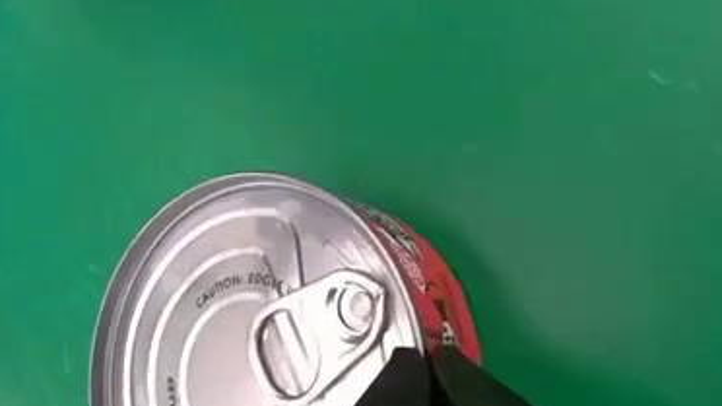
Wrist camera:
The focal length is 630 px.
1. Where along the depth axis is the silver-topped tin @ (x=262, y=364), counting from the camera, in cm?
12.3cm
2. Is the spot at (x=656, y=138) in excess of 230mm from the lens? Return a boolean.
False
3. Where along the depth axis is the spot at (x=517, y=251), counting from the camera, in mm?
134mm
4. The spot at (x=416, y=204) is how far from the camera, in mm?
147mm
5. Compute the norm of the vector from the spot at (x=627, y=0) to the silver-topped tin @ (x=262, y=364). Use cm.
10.5cm
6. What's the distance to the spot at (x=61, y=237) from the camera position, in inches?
8.3in
